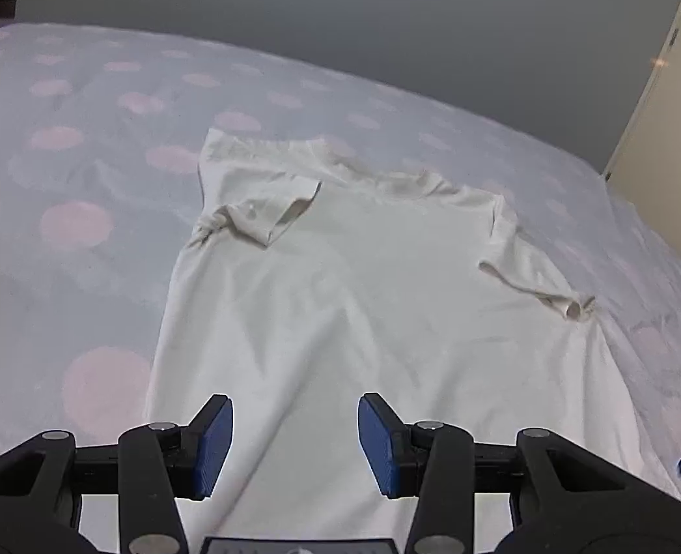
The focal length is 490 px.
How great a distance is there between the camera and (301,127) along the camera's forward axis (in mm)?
720

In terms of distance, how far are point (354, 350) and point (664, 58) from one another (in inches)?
89.83

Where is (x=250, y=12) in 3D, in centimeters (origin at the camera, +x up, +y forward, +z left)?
(92.9, 149.7, 29.6)

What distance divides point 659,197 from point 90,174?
7.172 ft

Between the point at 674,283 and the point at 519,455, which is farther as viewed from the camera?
the point at 674,283

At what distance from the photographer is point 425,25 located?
1.612m

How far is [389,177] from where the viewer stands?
66.1 cm

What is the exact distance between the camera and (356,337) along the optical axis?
40.1cm

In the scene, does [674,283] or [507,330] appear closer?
[507,330]

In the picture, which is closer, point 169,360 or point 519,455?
point 519,455

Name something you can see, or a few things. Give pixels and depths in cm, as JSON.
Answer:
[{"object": "white T-shirt", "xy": [348, 298], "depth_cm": 43.9}]

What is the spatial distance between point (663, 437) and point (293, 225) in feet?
1.588

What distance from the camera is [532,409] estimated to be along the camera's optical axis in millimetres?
403

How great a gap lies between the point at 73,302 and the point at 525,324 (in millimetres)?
444

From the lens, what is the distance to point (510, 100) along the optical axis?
1827 mm

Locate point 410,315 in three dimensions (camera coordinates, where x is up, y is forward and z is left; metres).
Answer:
(-0.035, 0.448, -0.065)

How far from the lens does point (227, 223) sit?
0.457m

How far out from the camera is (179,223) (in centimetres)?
44.0
